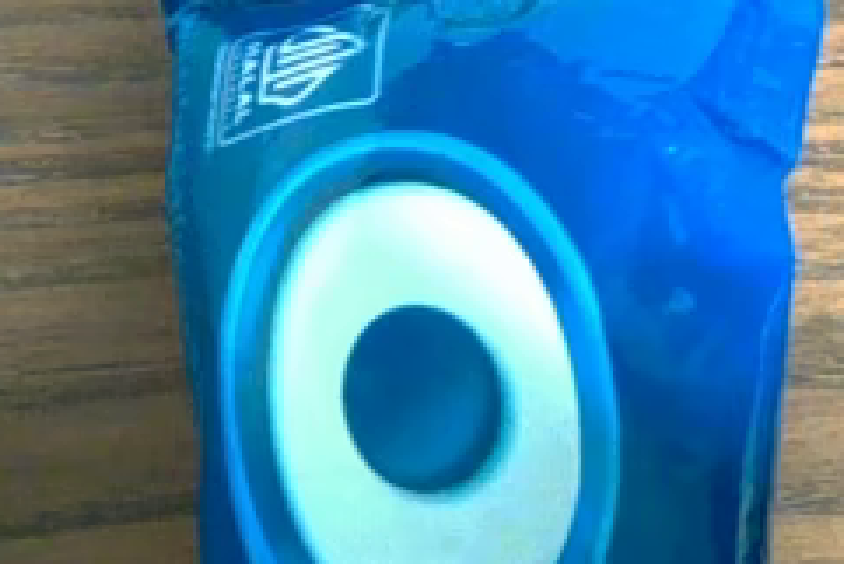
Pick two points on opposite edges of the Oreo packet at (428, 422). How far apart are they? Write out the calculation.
True size ≈ 3.7 cm
Endpoints: (200, 425), (774, 418)
Size in pixels = √((774 - 200)² + (425 - 418)²) = 574 px
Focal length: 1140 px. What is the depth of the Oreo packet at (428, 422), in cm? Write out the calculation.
Distance = focal length · true size / size in pixels = 1140 · 3.7 / 574 = 7.3 cm
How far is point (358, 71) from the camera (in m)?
0.07
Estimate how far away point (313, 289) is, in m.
0.07
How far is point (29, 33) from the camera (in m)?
0.11
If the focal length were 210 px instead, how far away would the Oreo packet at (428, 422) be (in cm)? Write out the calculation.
Distance = focal length · true size / size in pixels = 210 · 3.7 / 574 = 1.4 cm
